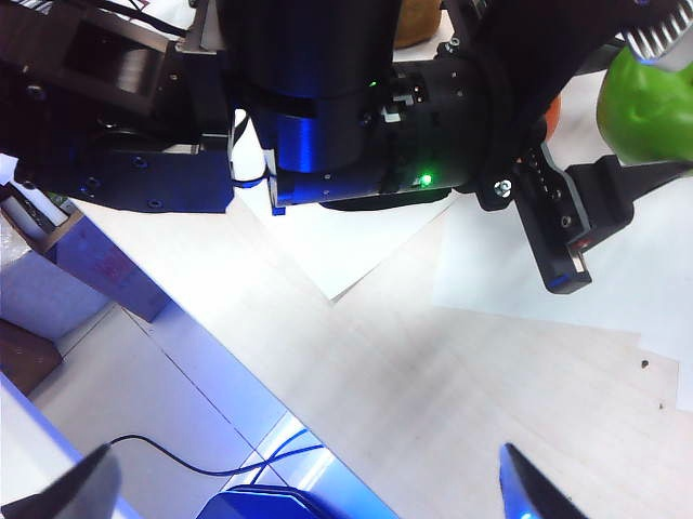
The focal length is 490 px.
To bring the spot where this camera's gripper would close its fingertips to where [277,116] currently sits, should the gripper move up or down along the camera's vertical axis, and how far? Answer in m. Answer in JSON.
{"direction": "up", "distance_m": 0.085}

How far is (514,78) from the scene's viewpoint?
0.658 ft

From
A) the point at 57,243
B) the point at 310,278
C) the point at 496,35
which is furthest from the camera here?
the point at 57,243

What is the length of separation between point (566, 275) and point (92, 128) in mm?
189

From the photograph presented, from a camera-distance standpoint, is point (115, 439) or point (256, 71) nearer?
point (256, 71)

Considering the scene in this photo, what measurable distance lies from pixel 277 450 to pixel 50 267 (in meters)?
0.686

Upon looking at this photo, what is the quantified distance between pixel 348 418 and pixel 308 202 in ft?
0.506

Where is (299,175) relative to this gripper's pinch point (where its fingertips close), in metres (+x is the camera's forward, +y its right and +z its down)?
(0.099, -0.012, -0.070)

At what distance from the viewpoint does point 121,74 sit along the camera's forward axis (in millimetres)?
177

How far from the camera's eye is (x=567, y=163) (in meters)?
0.352

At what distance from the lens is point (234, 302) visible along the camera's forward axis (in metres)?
0.366

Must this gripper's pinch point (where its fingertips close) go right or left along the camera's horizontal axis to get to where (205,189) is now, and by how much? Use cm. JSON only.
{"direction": "left", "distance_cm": 4.8}

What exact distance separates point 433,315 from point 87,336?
4.386 ft

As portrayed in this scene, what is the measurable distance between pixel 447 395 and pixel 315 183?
0.537ft

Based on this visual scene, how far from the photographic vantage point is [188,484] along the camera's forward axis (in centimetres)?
110.8

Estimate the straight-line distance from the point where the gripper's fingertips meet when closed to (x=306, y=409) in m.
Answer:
0.225

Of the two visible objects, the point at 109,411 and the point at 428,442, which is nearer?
the point at 428,442

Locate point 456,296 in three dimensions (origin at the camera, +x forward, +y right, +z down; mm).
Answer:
(323, 68, 26)

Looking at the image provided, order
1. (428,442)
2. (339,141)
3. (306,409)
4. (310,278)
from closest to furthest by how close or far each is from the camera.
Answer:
(339,141), (428,442), (306,409), (310,278)

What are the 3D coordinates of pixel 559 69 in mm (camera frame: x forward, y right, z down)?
(177, 74, -67)

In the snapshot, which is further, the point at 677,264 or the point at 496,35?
the point at 677,264

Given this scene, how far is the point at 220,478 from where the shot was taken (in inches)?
43.09

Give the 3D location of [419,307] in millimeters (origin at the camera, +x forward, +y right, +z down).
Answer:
(327, 44, 33)

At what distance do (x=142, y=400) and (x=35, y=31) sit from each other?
1.234 m

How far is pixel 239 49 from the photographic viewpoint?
5.95 inches

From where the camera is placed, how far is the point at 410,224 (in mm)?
360

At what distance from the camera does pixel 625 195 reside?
19.4 centimetres
